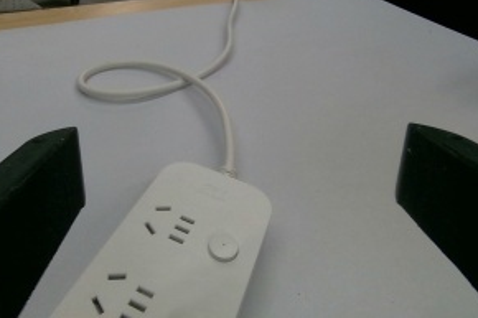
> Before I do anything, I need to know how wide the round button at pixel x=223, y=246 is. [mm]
14
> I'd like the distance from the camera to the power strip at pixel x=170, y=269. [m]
0.16
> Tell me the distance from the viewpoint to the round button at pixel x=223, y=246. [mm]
169
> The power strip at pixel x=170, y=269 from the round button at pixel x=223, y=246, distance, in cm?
3
